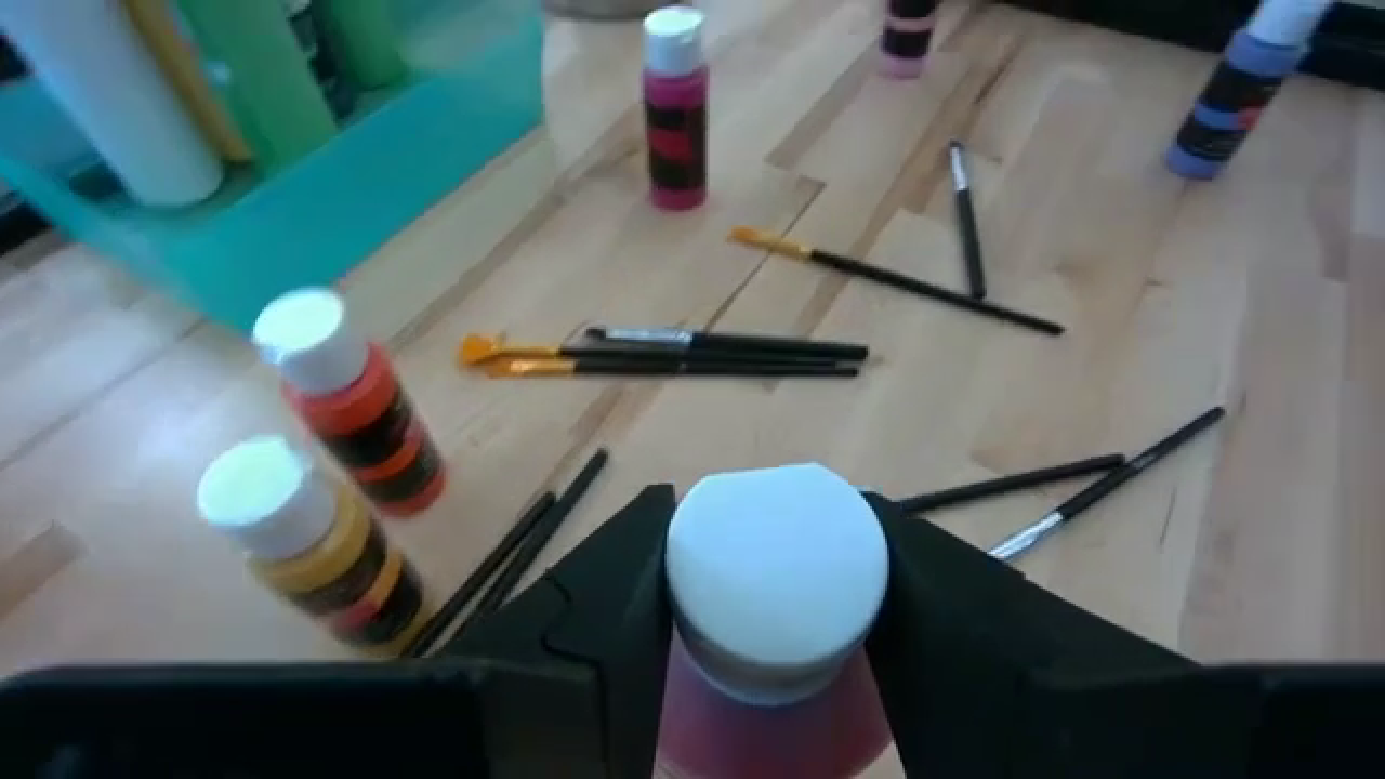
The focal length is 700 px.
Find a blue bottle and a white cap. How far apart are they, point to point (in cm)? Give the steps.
Blue bottle: at (1267, 50), depth ≈ 36.5 cm
White cap: at (775, 559), depth ≈ 8.7 cm
Gap across the image ≈ 35.3 cm
Depth gap = 36.5 - 8.7 = 27.8 cm
Total distance = √(gap across the image² + depth gap²) = √(35.3² + 27.8²) = 44.9 cm
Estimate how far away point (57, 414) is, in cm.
32.9
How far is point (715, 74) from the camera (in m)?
0.49
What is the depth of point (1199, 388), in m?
0.34
